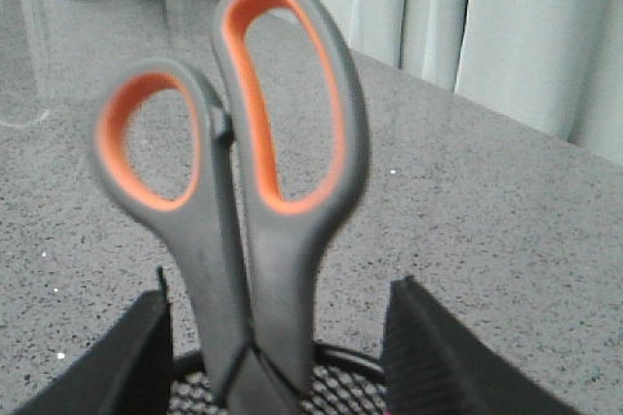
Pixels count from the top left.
Could you estimate how far the scissors at (254, 315) is from the camera? Answer: Around 13.6 cm.
For the scissors at (254, 315), what's the left/right correction for the gripper? Answer: Left by 0.7 cm.
